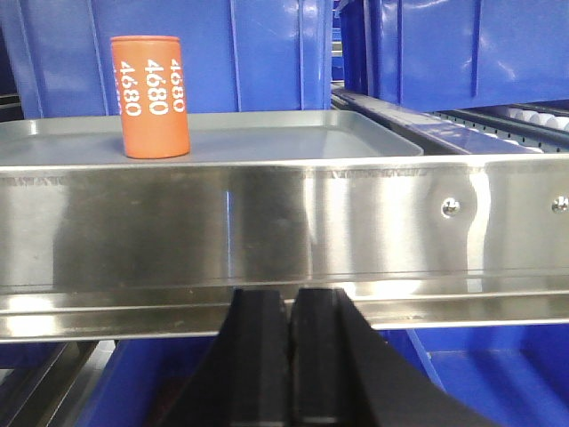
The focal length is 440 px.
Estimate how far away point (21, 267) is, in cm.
22.0
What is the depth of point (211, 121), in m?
0.453
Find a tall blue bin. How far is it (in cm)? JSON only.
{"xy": [507, 371], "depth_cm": 90.9}
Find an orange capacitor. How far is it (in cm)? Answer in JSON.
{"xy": [148, 73], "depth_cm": 29.3}
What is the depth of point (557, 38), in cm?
59.9
